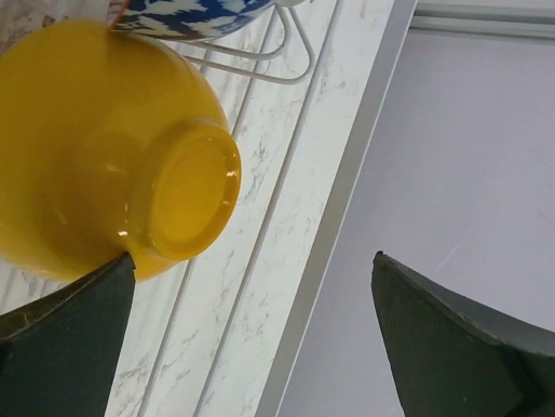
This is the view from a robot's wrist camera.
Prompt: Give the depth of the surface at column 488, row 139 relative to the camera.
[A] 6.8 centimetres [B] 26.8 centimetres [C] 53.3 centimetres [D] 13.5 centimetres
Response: [C] 53.3 centimetres

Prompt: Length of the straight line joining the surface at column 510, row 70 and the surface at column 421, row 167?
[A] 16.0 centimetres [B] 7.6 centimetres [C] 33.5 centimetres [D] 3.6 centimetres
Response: [A] 16.0 centimetres

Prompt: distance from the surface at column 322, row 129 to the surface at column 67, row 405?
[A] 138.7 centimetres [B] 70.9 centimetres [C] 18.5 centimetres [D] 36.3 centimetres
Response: [D] 36.3 centimetres

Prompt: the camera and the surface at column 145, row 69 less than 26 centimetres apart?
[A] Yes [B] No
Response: [A] Yes

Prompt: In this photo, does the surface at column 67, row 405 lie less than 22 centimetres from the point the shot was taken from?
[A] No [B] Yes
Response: [B] Yes

